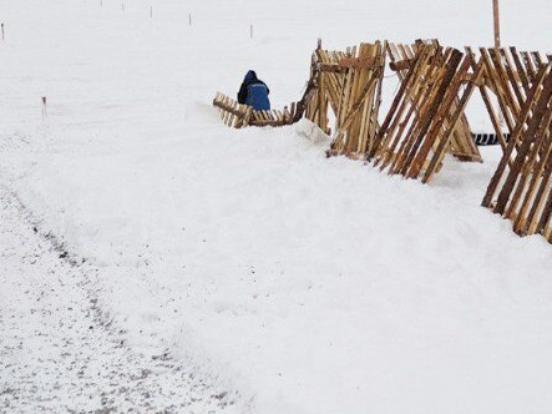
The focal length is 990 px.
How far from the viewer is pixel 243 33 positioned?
126 ft

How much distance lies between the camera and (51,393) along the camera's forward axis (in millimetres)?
7024

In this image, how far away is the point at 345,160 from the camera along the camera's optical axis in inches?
504

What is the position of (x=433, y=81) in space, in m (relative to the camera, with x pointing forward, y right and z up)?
(11.25, 1.81, 1.45)

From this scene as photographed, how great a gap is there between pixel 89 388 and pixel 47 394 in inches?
10.3

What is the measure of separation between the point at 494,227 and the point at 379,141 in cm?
312

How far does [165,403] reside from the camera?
674cm

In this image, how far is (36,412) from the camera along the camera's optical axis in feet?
22.1

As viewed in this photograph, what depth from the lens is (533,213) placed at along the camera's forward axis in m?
9.24

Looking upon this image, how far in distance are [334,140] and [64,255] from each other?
14.6 feet

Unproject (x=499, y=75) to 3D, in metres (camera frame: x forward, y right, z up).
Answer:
(10.14, 2.33, 1.38)

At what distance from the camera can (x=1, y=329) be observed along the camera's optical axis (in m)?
8.25

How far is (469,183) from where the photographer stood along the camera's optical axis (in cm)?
1100

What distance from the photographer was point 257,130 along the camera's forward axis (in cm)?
1565

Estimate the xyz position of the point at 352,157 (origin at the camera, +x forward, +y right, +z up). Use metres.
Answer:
(12.83, 1.00, 0.64)

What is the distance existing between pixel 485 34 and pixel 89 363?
28412 millimetres

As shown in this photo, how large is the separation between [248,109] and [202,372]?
32.9ft
